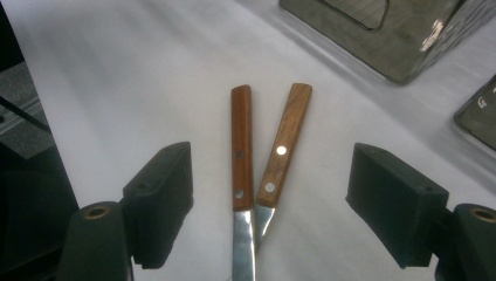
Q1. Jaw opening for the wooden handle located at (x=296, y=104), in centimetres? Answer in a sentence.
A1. The true width of the wooden handle located at (x=296, y=104) is 1.4 centimetres.

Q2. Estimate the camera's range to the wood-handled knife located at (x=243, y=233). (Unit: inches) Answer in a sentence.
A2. From the lens, the wood-handled knife located at (x=243, y=233) is about 5.9 inches away.

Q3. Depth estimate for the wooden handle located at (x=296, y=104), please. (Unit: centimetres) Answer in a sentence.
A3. The wooden handle located at (x=296, y=104) appears at a camera distance of 18.7 centimetres.

